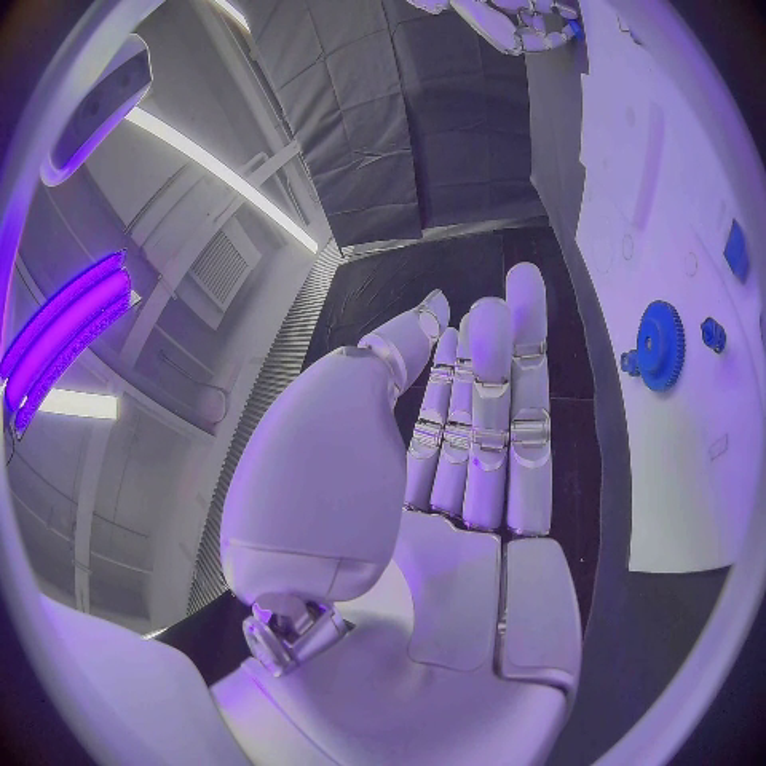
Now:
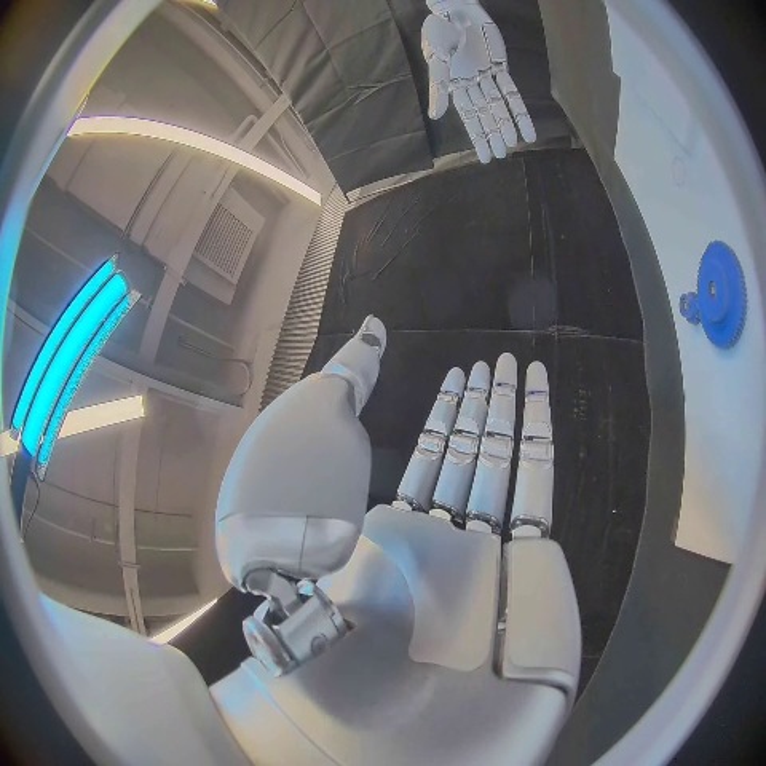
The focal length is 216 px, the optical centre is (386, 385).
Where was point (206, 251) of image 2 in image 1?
[201, 272]
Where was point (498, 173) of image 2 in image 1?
[479, 247]
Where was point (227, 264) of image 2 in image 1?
[219, 290]
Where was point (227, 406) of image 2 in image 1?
[199, 431]
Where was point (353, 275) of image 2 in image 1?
[339, 326]
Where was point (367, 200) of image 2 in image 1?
[359, 258]
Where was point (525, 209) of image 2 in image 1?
[501, 282]
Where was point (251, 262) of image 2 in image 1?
[242, 294]
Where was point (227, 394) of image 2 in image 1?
[200, 419]
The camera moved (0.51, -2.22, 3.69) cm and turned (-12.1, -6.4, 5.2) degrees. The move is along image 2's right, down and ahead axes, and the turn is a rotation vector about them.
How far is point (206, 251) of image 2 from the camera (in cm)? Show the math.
Match in image 1: (201, 272)
Lens distortion: too large to triangulate
Depth by eye: about 129.4 cm
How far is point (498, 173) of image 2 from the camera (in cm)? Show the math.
Match in image 1: (479, 247)
Lens distortion: too large to triangulate
Depth by eye: about 72.9 cm
